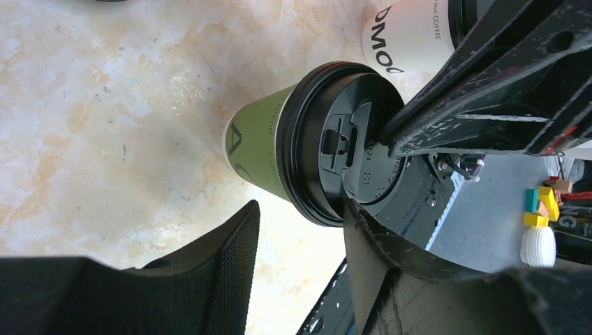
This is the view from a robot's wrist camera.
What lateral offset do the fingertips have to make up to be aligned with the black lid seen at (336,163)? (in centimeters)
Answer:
1.7 centimeters to the right.
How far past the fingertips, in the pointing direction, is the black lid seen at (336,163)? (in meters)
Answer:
0.015 meters.
